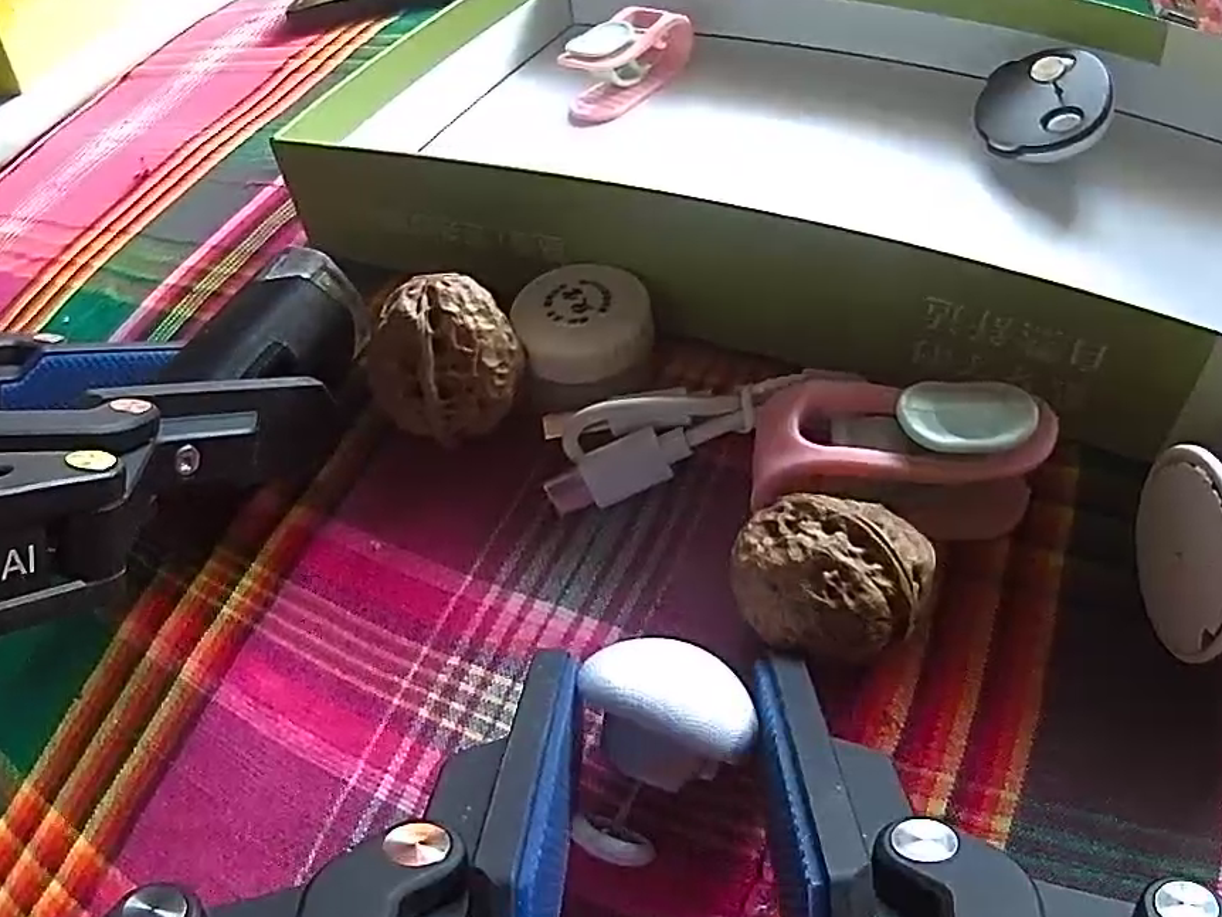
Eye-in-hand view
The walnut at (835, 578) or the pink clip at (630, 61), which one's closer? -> the walnut
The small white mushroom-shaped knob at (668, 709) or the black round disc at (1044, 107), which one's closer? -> the small white mushroom-shaped knob
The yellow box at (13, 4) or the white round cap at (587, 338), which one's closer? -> the white round cap
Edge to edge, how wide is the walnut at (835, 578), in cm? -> 3.0 centimetres
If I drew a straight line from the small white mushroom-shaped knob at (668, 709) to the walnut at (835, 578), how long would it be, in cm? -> 2.9 centimetres
